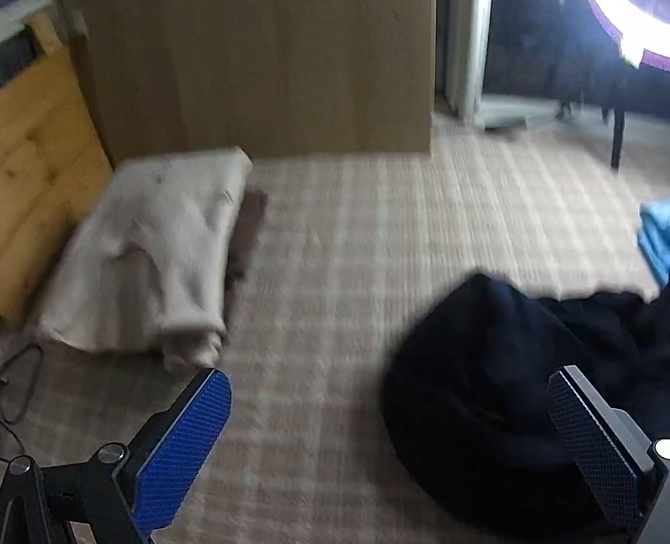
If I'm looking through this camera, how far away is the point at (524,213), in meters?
0.440
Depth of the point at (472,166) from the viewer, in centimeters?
51.2
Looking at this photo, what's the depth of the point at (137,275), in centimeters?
34.0
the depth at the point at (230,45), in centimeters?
46.3
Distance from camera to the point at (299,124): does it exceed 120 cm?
No
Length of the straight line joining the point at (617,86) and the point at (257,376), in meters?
0.637
